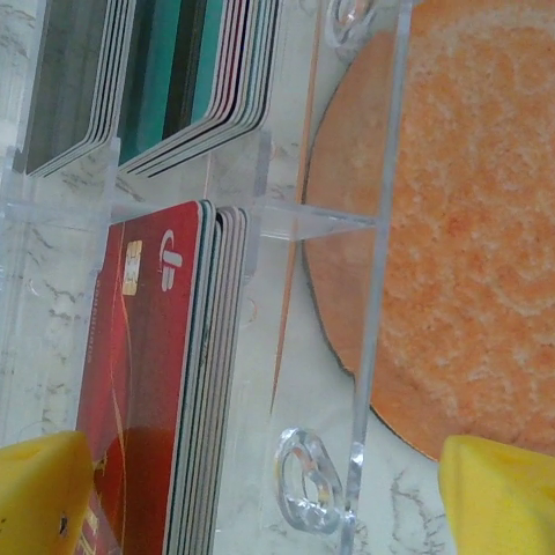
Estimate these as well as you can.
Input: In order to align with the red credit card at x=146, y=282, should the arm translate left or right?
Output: The answer is left.
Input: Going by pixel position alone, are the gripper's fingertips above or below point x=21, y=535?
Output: The gripper's fingertips appear above point x=21, y=535 in the photo.
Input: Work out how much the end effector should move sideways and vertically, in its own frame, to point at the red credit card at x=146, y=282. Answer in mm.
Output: Go 24 mm to the left and 34 mm up.
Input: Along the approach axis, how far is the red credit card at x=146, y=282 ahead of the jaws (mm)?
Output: About 12 mm, forward only.
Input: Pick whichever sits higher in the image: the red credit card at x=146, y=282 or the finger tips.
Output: In the image, the red credit card at x=146, y=282 appears higher than the finger tips.
